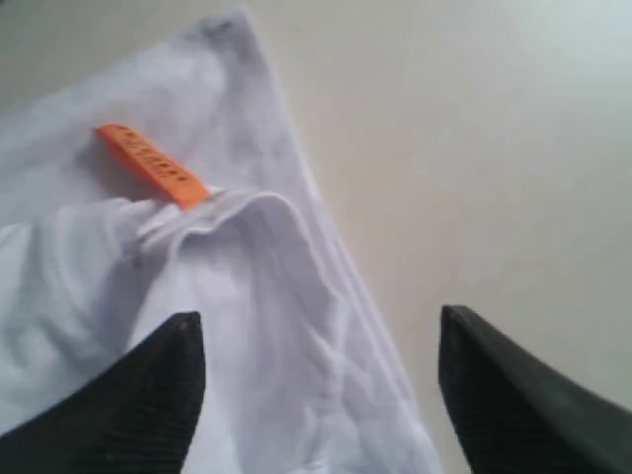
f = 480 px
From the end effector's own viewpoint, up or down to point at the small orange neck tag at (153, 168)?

up

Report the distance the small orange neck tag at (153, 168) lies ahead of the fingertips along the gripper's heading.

roughly 8.6 centimetres

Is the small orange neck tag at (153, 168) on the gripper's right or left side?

left

